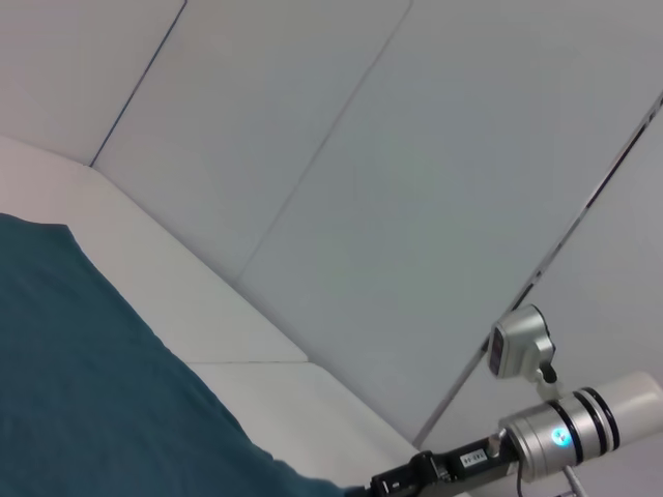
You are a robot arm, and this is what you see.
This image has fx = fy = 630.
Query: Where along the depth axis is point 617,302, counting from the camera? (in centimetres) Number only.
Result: 78.0
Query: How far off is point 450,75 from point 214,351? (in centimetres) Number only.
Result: 49.5
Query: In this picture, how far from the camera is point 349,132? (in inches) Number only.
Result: 37.2
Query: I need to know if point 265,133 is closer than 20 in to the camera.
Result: no
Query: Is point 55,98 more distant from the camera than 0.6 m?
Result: yes
